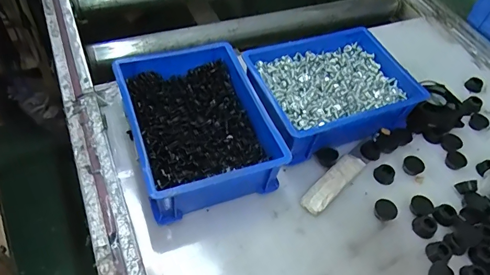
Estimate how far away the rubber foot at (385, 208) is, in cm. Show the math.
Opposite edges: (373, 210), (397, 210)
Actual size: about 2.7 cm
Size in pixels = 397 - 373 = 24 px
Focal length: about 380 px
Depth = focal length * actual size / size in pixels = 380 * 2.7 / 24 = 42.8 cm
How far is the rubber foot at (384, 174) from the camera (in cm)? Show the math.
Opposite edges: (373, 174), (395, 174)
Actual size: about 2.6 cm
Size in pixels = 395 - 373 = 22 px
Depth = focal length * actual size / size in pixels = 380 * 2.6 / 22 = 44.9 cm
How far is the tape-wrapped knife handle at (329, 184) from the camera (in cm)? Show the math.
Opposite edges: (356, 157), (306, 209)
Actual size: about 8.4 cm
Size in pixels = sqrt((356 - 306)^2 + (209 - 157)^2) = 72 px
Depth = focal length * actual size / size in pixels = 380 * 8.4 / 72 = 44.3 cm
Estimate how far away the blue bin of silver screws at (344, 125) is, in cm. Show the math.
Opposite edges: (268, 114), (403, 68)
Actual size: about 18.8 cm
Size in pixels = sqrt((403 - 268)^2 + (114 - 68)^2) = 143 px
Depth = focal length * actual size / size in pixels = 380 * 18.8 / 143 = 50.0 cm
